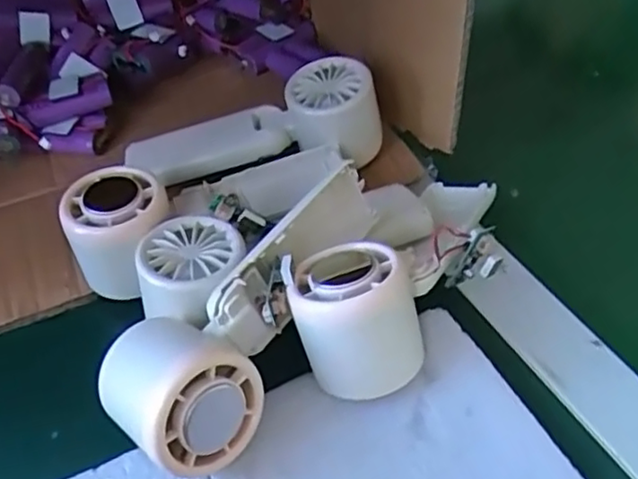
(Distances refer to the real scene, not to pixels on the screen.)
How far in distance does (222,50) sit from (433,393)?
12.86 inches

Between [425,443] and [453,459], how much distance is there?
0.043 ft

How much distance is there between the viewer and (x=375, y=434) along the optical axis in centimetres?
30.3

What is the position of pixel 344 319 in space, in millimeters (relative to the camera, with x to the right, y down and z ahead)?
(10, 34, 283)

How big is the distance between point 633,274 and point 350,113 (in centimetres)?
103.4

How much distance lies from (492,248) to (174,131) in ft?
0.70

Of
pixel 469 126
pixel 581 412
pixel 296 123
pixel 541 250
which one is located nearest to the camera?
pixel 581 412

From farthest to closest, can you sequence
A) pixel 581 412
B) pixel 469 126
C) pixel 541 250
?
pixel 541 250, pixel 469 126, pixel 581 412

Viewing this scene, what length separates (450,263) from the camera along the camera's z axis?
1.141 feet

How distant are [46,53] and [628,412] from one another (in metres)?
0.45

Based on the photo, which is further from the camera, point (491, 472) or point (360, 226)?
point (360, 226)

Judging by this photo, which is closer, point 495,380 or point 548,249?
point 495,380

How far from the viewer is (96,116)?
0.46 metres

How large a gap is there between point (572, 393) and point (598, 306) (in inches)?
40.18

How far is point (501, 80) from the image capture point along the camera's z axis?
0.84 meters

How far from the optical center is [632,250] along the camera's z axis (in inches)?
48.11

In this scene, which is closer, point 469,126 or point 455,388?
point 455,388

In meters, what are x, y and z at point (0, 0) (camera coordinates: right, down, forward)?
(-0.244, -0.183, 0.489)

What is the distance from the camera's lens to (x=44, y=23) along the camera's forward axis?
0.47m

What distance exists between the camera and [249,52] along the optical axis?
1.675ft

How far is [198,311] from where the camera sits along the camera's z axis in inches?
12.15

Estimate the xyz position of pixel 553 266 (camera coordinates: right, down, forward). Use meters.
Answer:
(0.419, 0.048, 1.217)

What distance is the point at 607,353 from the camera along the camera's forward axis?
0.34 m
